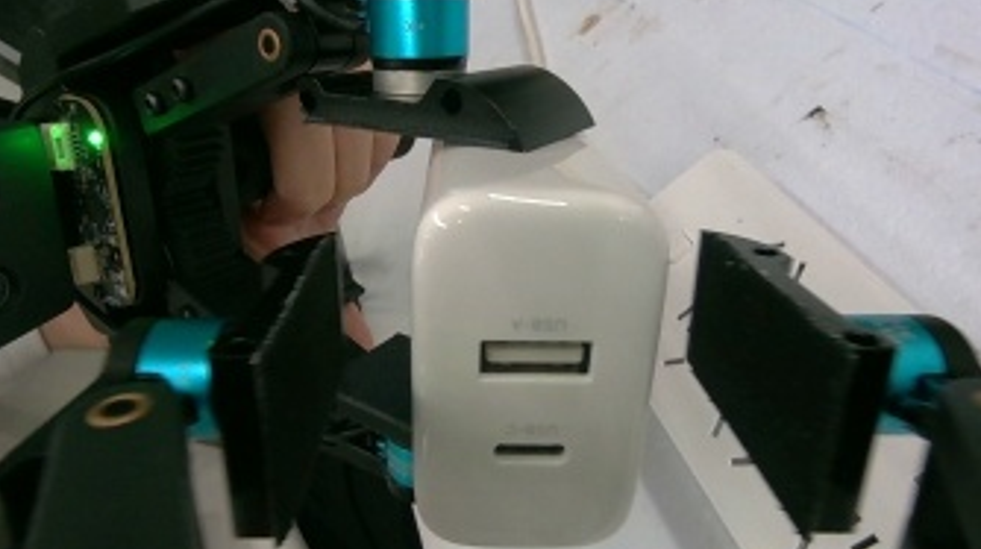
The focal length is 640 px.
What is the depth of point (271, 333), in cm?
7.1
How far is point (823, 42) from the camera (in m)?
0.292
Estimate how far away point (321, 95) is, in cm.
10.4
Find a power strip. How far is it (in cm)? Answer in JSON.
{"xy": [724, 198], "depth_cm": 25.2}
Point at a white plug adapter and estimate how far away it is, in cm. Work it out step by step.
Location: (541, 245)
Edge pixels: (415, 342), (656, 342)
Span in pixels = 656 - 415 = 241 px
Physical span ≈ 3.1 cm
Distance = focal length · physical span / span in pixels = 640 · 3.1 / 241 = 8.2 cm
